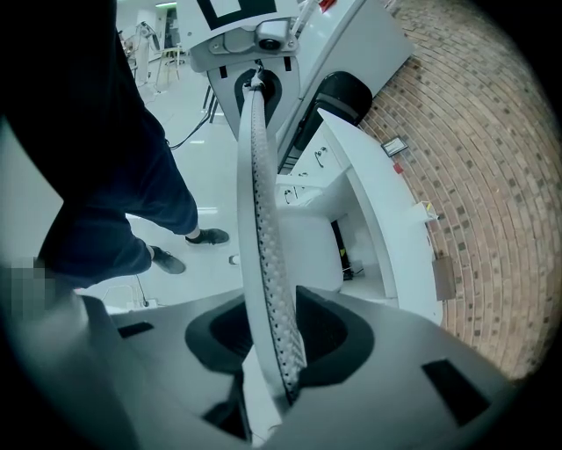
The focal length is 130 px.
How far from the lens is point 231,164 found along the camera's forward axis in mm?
1074

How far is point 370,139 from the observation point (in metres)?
0.64

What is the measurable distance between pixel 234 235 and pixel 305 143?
0.84 meters

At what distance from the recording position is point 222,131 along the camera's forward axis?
120.3 centimetres

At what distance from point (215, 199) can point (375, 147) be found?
3.649 feet

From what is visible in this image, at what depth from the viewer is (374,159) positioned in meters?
0.52

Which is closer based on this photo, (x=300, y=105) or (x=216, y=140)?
(x=300, y=105)

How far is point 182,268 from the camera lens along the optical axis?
2.164 feet

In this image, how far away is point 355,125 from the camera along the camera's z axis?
806 millimetres

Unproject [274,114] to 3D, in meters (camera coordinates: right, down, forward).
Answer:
(-0.007, -0.125, 0.128)

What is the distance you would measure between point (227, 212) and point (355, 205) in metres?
0.91

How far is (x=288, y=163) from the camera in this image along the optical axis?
1089 mm

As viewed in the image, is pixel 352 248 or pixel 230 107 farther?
pixel 352 248

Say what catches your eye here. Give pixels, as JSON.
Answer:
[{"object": "backrest", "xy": [260, 202]}]

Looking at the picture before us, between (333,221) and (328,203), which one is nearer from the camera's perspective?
(328,203)

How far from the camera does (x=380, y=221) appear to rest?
13.16 inches

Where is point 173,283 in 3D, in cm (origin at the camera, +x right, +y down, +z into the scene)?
(-63.6, 36.2, 62.0)

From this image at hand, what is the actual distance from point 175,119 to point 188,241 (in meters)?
1.49
